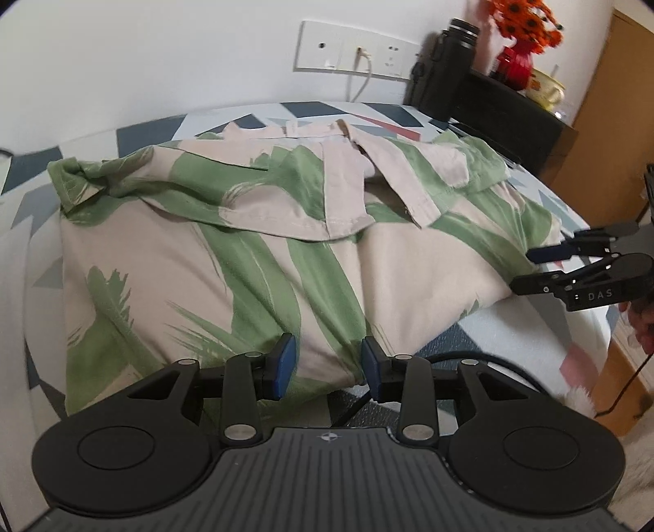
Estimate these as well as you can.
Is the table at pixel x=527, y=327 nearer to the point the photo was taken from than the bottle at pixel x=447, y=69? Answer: Yep
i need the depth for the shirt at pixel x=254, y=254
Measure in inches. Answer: About 7.0in.
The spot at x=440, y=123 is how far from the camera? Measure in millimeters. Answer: It's roughly 572mm from the lens.
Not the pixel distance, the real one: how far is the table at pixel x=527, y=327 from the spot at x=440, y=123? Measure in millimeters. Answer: It comes to 520mm.
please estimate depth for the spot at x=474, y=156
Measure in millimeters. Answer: It's roughly 305mm from the lens.
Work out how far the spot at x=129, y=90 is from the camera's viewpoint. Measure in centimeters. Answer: Roughly 30.1cm from the viewpoint.
